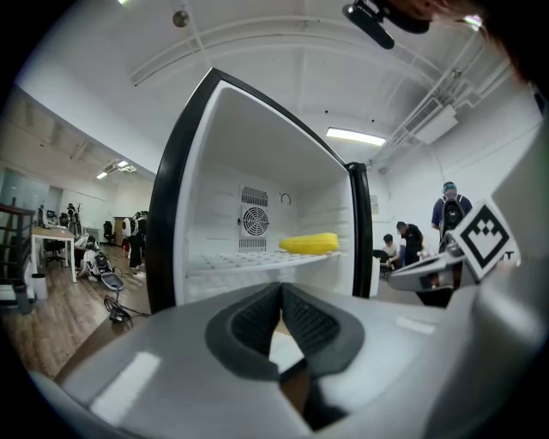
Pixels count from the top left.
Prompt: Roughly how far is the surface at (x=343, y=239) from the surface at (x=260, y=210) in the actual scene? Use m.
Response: Approx. 0.263 metres

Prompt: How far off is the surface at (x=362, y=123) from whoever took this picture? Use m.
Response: Approx. 2.190 metres

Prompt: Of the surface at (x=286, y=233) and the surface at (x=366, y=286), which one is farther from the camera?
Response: The surface at (x=286, y=233)

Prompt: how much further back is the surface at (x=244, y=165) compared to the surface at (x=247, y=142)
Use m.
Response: Approx. 0.090 metres

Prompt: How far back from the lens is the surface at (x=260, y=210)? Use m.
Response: Approx. 0.397 metres

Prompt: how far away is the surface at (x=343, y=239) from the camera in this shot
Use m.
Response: Approx. 0.346 metres

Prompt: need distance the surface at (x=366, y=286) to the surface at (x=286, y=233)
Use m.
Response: Approx. 0.304 metres

